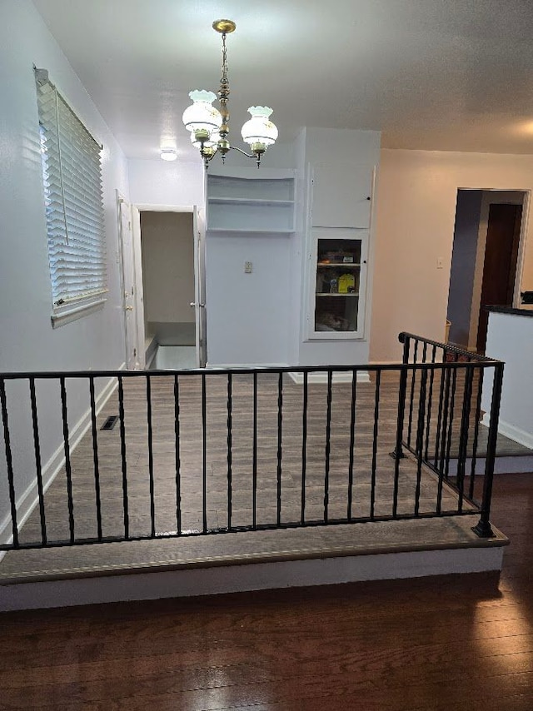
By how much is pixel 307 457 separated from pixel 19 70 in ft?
8.58

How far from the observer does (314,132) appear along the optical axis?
14.8ft

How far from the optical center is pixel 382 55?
2.93 m

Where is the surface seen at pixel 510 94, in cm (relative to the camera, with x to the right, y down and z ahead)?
(190, -203, 355)

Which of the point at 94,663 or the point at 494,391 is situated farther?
the point at 494,391

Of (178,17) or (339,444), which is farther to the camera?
(339,444)

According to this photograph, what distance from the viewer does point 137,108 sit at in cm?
395

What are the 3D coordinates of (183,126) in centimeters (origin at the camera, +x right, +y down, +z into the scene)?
(-80, -220, 441)

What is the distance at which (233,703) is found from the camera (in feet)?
4.86

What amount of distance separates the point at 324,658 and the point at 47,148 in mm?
2866

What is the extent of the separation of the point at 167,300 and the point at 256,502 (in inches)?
218

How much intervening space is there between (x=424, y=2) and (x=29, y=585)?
330cm

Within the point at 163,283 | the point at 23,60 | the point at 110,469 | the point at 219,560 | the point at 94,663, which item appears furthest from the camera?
the point at 163,283

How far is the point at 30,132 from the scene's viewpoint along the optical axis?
7.68ft

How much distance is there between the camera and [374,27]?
102 inches

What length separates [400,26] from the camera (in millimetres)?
2578

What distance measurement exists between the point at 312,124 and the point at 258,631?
4.22 meters

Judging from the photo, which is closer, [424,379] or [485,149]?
[424,379]

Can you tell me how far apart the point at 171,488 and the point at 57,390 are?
38.1 inches

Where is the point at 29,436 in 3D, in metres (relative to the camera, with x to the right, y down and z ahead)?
(-1.20, 0.41, 2.32)

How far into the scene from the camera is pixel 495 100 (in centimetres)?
369

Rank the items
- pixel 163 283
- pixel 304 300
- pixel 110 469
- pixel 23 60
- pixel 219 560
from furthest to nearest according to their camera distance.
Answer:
pixel 163 283, pixel 304 300, pixel 110 469, pixel 23 60, pixel 219 560

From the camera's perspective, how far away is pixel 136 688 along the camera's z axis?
1.53 meters
